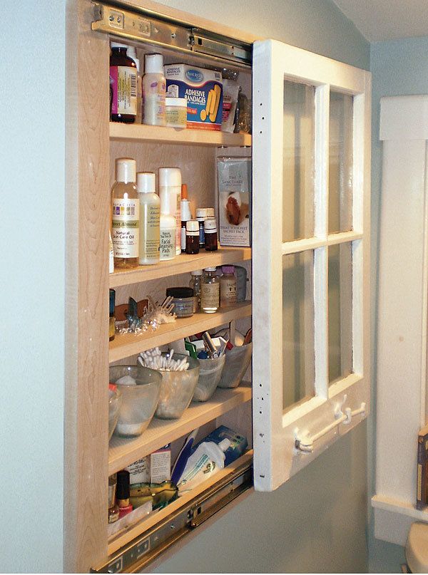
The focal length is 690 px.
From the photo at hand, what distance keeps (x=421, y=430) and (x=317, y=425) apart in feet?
2.50

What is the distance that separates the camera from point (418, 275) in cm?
221

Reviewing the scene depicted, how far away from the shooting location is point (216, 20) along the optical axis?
1.45 metres

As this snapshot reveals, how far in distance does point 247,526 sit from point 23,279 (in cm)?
97

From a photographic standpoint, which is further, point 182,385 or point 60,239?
point 182,385

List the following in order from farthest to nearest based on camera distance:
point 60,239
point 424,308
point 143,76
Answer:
point 424,308, point 143,76, point 60,239

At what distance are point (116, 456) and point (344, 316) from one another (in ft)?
2.82

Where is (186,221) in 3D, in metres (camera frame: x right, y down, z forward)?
(-0.06, -0.14, 1.49)

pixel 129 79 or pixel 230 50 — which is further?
pixel 230 50

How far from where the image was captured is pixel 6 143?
1.06 meters

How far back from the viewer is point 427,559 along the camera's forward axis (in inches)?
79.4

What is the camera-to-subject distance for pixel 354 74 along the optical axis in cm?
174

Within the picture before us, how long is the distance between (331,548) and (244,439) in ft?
2.46

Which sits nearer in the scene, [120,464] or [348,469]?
[120,464]

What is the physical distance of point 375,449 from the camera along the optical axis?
2.37 metres

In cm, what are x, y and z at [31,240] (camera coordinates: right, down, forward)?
(-29, -7, 109)

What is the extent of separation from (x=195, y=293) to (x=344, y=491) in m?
1.05

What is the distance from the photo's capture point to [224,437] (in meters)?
1.67

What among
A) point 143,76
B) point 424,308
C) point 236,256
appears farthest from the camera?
point 424,308

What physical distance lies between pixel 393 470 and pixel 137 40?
173 cm

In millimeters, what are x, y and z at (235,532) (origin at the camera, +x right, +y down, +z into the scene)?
(53, 597, 1685)

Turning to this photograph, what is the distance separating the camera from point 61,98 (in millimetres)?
1071

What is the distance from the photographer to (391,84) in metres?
2.26
